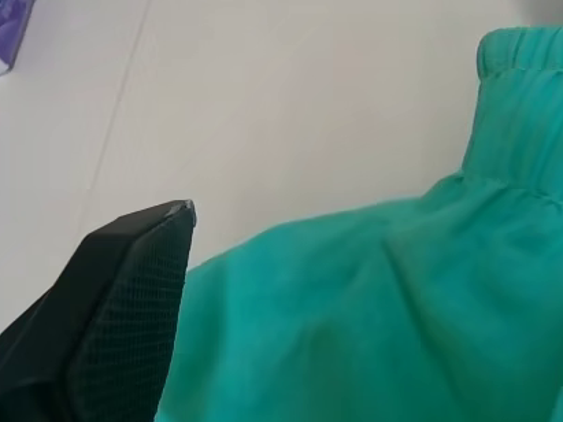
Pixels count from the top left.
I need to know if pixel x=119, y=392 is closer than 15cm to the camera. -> Yes
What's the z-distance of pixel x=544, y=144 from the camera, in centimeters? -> The camera is separated from pixel x=544, y=144 by 8.2cm.
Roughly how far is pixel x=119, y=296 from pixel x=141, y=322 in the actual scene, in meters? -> As the crow flies, pixel x=119, y=296 to pixel x=141, y=322 is 0.008m.
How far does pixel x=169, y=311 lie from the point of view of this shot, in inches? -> From where the picture was taken, pixel x=169, y=311 is about 3.6in away.
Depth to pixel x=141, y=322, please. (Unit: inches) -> Relative to the camera, pixel x=141, y=322 sits at a depth of 3.1in.
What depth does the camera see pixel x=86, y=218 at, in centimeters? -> The camera sees pixel x=86, y=218 at a depth of 32.2cm.
